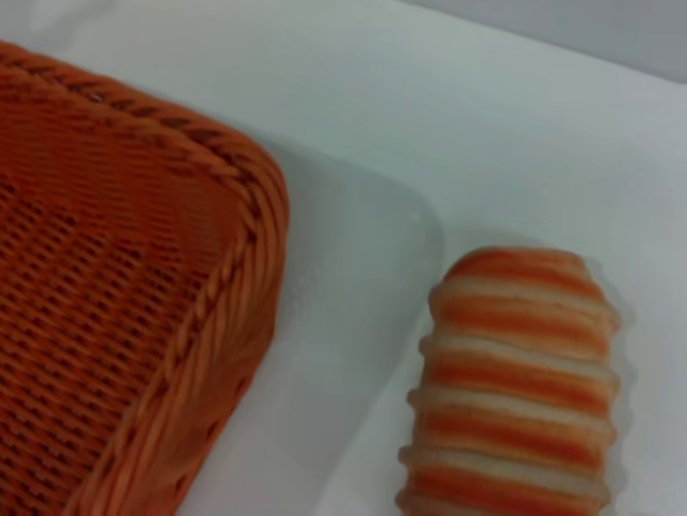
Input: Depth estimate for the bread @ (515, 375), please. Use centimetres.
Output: 20.4 cm
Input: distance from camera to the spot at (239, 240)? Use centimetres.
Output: 18.2 cm
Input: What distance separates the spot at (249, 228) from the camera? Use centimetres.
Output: 18.5 cm
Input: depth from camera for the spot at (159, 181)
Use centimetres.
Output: 24.2 cm
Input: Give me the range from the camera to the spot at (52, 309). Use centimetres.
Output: 29.5 cm
